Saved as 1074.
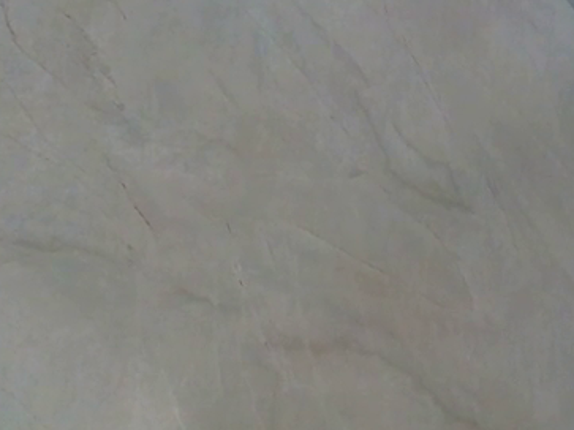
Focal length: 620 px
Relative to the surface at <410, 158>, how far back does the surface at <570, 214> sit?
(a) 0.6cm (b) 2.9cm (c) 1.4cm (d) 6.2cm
d
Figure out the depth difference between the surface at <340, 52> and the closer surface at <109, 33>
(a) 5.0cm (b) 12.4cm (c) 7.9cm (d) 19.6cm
c
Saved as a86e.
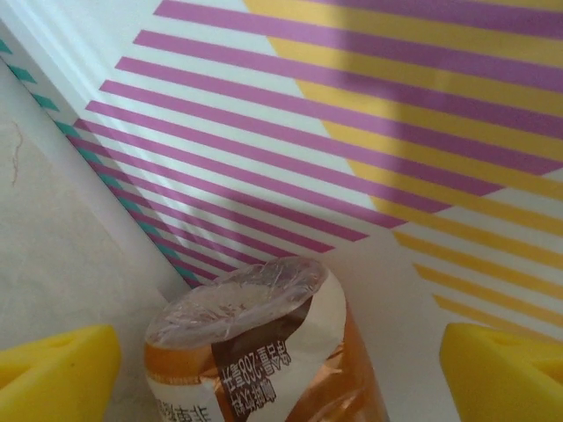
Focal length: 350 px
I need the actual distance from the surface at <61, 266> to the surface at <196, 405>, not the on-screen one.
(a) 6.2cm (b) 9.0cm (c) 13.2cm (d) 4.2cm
a
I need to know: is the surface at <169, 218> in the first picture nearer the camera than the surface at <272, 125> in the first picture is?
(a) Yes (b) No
a
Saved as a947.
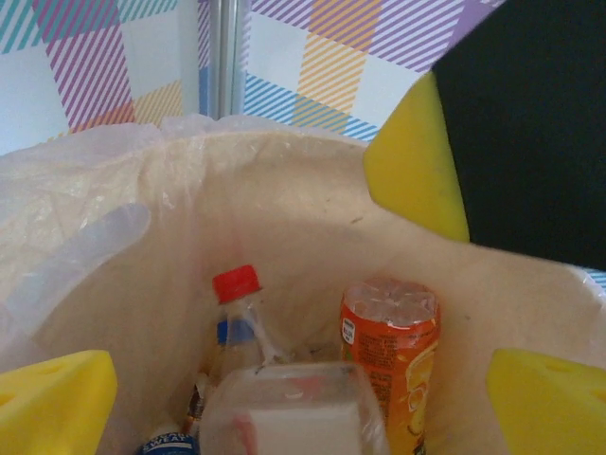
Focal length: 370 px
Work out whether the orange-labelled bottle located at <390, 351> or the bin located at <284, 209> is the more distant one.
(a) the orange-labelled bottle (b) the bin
b
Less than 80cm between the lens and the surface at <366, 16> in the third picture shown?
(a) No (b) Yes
b
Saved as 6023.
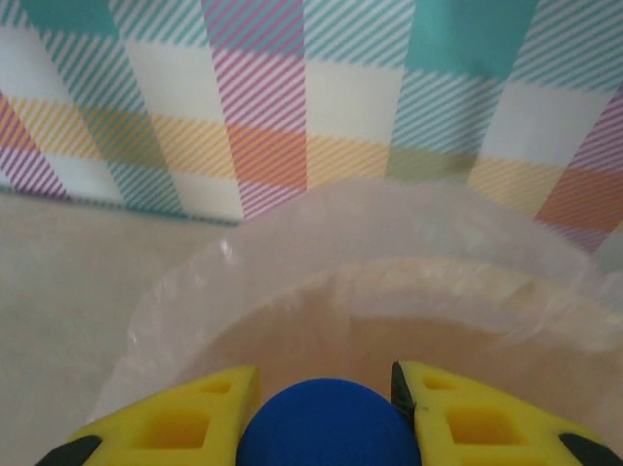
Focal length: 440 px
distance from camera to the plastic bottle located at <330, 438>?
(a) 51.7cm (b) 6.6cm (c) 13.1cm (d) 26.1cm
b
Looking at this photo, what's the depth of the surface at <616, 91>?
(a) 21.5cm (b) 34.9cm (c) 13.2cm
b
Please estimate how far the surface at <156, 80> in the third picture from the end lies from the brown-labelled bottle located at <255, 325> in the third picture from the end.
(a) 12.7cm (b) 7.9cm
b
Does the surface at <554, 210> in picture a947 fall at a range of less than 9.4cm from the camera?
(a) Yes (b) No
a
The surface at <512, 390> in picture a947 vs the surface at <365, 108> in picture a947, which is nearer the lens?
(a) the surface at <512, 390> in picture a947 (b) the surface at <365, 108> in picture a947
a
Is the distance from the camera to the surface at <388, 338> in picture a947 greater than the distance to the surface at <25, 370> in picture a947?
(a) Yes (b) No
a
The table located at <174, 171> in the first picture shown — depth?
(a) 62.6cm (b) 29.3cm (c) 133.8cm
b
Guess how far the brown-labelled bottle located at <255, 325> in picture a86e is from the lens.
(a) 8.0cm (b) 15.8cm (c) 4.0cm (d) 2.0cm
a
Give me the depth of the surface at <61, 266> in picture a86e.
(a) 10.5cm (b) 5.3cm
a
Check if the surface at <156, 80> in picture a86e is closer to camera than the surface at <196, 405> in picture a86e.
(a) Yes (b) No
b
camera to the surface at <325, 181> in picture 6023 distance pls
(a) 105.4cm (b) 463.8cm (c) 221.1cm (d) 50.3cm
d
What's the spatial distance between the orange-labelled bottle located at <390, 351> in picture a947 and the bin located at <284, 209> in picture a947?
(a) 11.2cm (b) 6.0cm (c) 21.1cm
a
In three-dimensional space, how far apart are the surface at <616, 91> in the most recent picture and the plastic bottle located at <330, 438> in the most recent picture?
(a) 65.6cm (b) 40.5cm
b
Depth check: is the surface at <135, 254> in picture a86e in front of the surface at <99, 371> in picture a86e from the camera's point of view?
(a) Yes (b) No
b
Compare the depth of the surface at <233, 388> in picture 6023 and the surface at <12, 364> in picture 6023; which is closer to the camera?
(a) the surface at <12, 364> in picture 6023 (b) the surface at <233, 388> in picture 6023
b
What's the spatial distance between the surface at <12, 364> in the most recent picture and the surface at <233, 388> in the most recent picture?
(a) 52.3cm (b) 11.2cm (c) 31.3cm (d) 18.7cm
a
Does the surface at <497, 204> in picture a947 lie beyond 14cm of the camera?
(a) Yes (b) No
b
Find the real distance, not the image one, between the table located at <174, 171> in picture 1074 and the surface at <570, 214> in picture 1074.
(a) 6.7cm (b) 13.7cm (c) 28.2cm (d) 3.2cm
c
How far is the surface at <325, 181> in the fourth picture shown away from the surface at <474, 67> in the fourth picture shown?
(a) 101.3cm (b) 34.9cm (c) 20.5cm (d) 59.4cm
c
